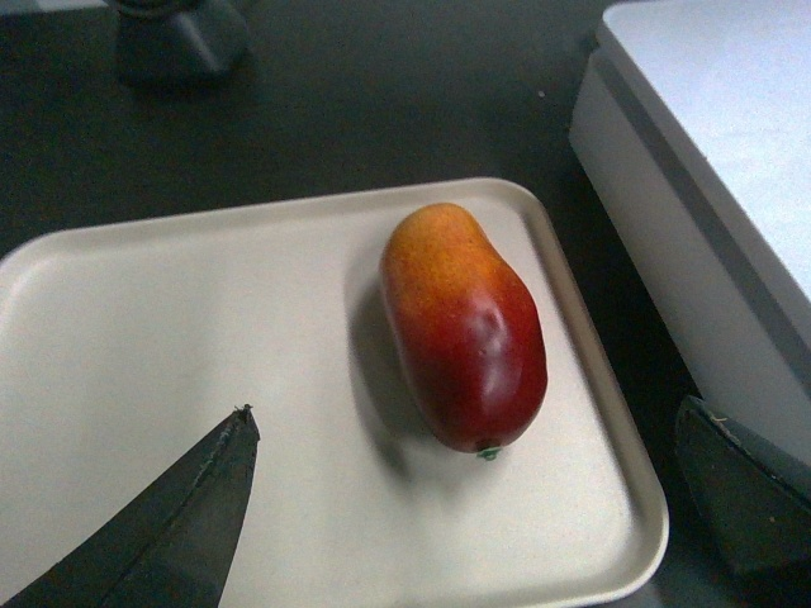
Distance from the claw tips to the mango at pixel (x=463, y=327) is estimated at 0.088m.
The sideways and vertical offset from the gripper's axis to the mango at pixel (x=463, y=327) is 0.007m right and 0.029m down.
